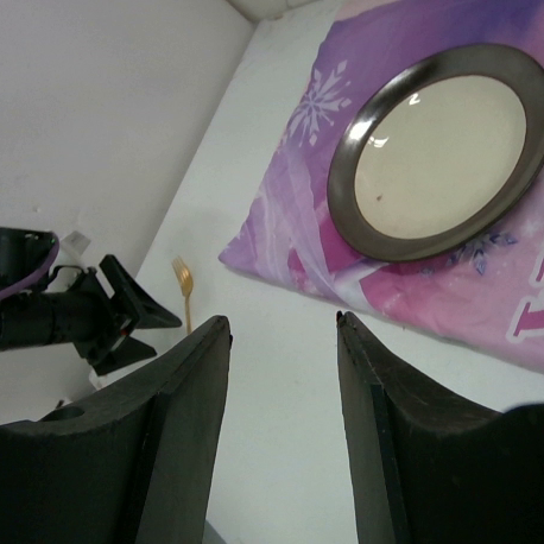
The Euclidean distance from the fork located at (184,289) to the plate located at (447,152) measures 400 mm.
Looking at the fork and the plate, what sits nearer the lens is the plate.
The plate has a width of 218 mm.
